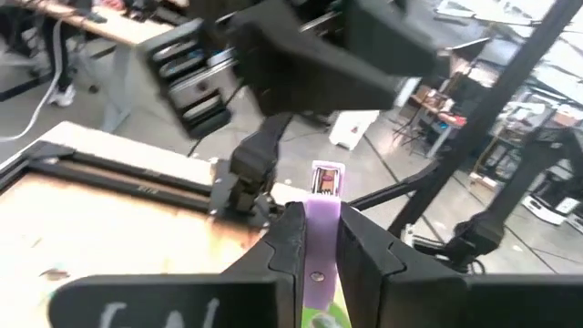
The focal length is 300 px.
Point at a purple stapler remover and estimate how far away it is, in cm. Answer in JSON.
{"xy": [322, 201], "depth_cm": 9.5}
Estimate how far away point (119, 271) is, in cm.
41.4
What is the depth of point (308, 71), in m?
0.140
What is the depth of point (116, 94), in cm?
215.7
